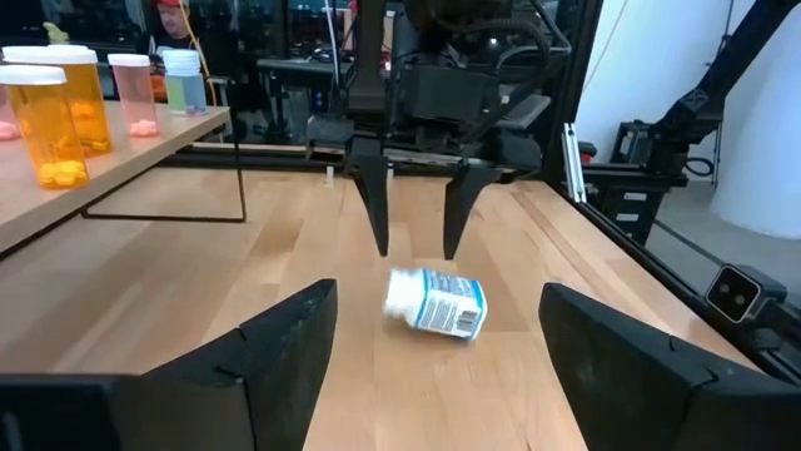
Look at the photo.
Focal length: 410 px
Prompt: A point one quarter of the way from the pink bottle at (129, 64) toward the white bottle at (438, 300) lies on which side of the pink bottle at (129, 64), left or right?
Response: right

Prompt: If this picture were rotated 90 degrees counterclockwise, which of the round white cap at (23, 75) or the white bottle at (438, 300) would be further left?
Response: the round white cap

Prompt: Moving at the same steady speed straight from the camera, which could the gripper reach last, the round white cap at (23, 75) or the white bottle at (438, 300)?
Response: the white bottle

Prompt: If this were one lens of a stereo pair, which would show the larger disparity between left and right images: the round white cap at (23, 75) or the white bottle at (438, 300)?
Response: the round white cap

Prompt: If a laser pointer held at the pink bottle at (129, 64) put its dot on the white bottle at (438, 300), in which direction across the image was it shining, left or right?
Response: right

